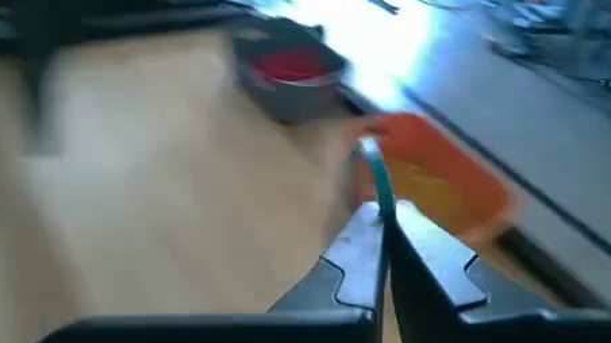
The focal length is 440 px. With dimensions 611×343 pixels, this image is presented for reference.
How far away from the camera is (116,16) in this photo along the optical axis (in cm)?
59.3

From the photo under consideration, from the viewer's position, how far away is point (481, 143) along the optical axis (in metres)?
2.015

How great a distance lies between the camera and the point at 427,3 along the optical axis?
10.955ft

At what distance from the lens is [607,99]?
8.359 feet

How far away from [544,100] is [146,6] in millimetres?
2420

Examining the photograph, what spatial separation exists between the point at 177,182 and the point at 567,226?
1733 millimetres

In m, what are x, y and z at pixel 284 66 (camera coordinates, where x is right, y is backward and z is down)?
(-0.024, -0.523, -0.125)

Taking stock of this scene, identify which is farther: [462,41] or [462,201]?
[462,41]

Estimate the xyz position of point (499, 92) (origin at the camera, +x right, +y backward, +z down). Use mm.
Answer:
(1118, -2409, -454)

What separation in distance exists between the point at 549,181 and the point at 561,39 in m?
1.651

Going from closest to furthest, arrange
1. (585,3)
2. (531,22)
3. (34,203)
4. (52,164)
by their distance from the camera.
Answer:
(34,203) < (52,164) < (585,3) < (531,22)

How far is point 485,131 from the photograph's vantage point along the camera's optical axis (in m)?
2.091

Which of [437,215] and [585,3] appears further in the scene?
[585,3]

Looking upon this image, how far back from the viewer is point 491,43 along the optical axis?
9.577ft

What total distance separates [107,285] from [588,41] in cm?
342.3

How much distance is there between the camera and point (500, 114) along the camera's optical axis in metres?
2.245

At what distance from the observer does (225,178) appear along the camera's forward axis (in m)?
0.421
